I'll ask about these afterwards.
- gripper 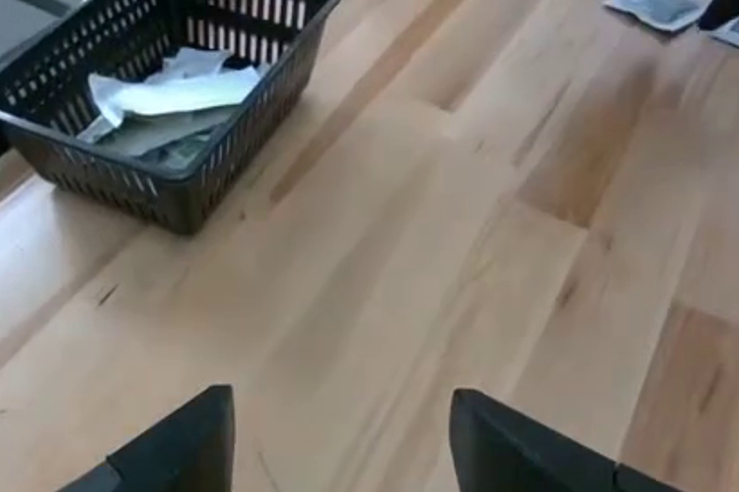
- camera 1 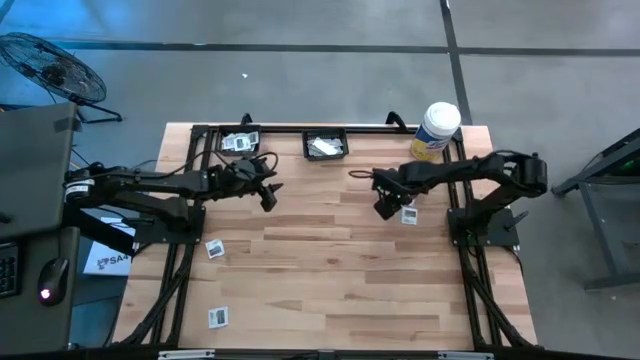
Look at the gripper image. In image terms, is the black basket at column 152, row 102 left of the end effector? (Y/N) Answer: Y
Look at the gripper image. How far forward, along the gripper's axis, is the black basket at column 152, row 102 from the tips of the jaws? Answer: Projected onto the approach axis, the distance from the fingertips to the black basket at column 152, row 102 comes to 0.197 m.
